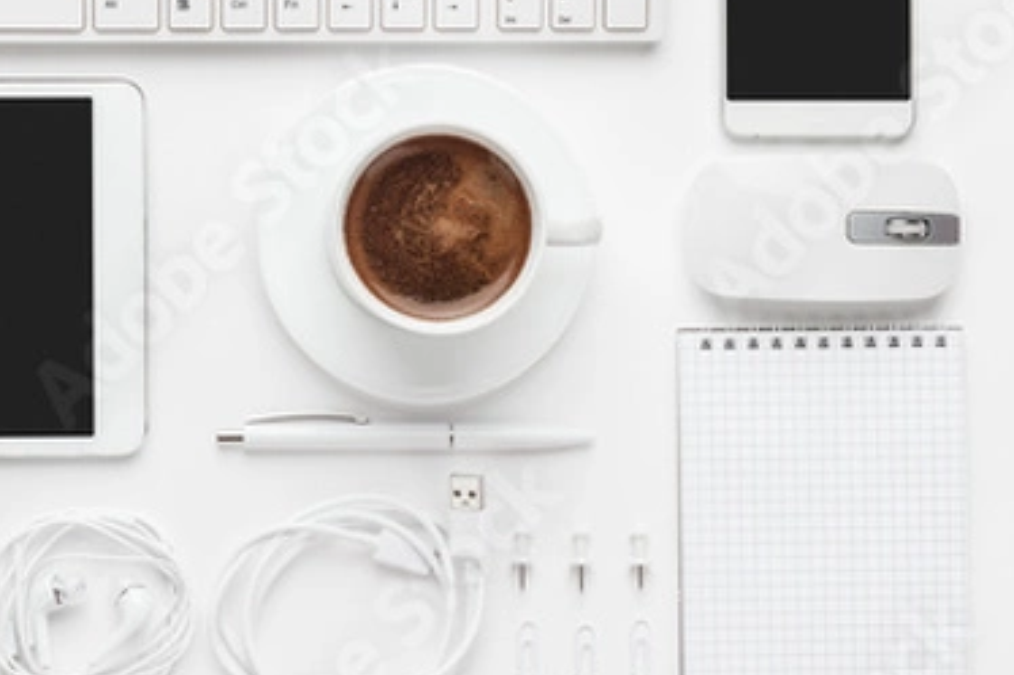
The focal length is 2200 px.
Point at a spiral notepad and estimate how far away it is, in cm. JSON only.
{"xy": [825, 535], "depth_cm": 80.2}
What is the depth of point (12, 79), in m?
0.795
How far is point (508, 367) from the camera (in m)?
0.789
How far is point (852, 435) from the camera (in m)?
0.804
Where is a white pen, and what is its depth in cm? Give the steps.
Pixel: (391, 435)
Edge pixels: (215, 435), (592, 440)
Span in pixels = √((592 − 215)² + (440 − 435)²) = 377 px
Real span ≈ 13.6 cm
Depth = focal length × real span ÷ span in pixels = 2200 × 13.6 ÷ 377 = 79.4 cm
